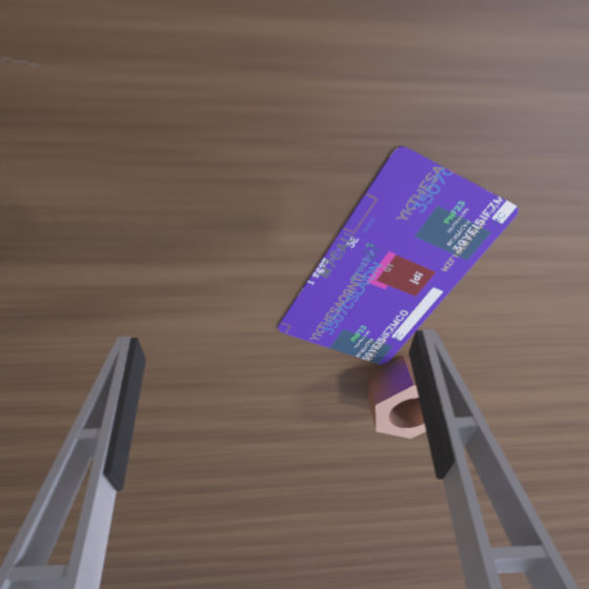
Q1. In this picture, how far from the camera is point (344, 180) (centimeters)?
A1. 16.3 centimeters.

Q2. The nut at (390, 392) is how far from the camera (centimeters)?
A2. 21.0 centimeters.

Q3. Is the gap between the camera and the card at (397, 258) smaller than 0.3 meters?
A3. Yes.

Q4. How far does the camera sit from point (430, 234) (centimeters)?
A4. 17.8 centimeters.

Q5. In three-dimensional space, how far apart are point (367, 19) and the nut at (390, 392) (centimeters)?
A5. 13.9 centimeters.

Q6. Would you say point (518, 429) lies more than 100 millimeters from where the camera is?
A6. Yes.

